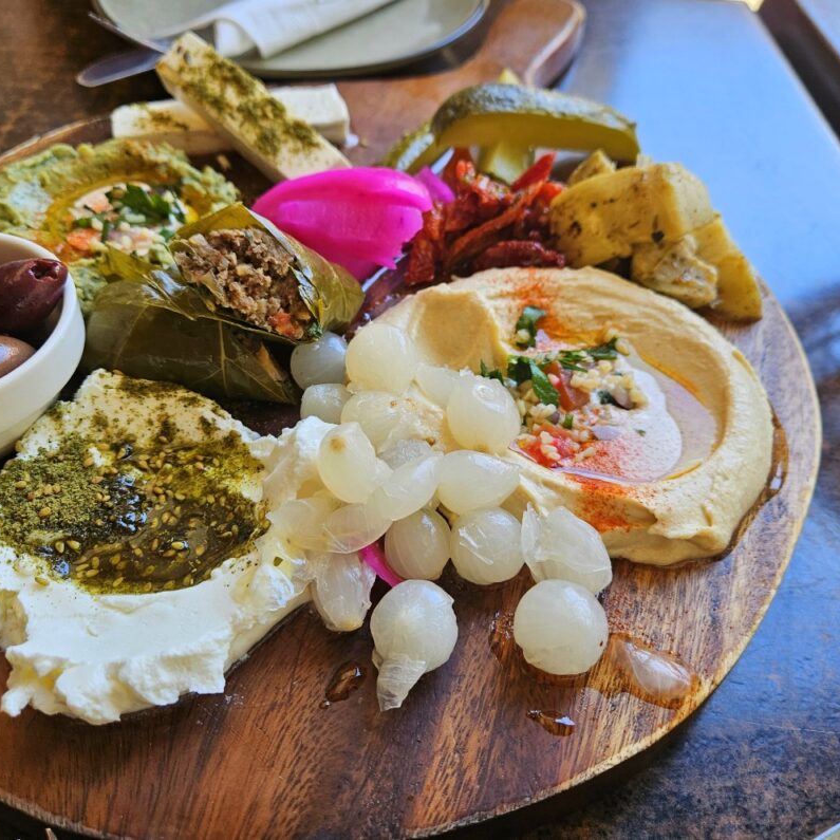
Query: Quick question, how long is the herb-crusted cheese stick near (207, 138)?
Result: I'd say 8.1cm.
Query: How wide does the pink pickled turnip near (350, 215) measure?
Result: Around 3.0cm across.
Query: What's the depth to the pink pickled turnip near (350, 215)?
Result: Depth: 35.0cm.
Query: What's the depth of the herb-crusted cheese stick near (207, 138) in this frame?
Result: 40.0cm, roughly.
